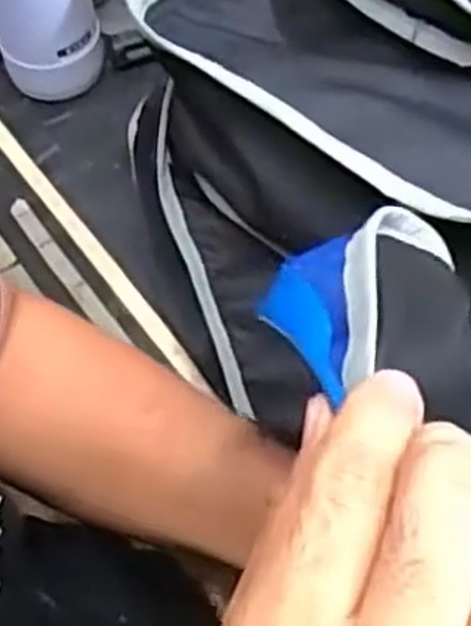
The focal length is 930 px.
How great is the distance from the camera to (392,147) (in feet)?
1.402

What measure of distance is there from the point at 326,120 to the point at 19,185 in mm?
309

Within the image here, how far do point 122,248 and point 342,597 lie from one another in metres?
0.475

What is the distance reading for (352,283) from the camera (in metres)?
0.291

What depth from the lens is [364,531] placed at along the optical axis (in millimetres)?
194

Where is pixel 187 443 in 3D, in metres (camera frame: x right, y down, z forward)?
(-0.021, 0.056, 0.402)

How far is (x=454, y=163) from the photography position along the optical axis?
422 millimetres

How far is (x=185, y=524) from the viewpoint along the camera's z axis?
0.407m

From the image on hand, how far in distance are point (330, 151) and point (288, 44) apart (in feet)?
0.317

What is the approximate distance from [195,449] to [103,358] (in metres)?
0.067

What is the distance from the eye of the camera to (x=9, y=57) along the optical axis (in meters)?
0.691

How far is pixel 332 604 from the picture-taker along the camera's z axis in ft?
0.615

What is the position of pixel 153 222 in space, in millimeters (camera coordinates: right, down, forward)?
(-57, -64, 644)

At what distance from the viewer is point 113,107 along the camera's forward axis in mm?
720

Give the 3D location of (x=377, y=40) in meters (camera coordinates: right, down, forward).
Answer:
(0.078, -0.151, 0.509)

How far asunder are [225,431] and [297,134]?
143 millimetres

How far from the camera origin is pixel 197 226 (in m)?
0.554

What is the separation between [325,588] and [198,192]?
1.282 ft
